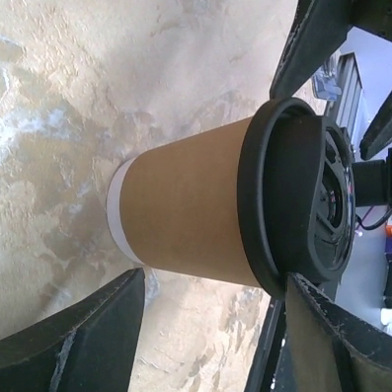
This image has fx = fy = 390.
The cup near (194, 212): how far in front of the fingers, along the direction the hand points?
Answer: 1.1 in
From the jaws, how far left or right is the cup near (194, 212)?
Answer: 0.3 in left
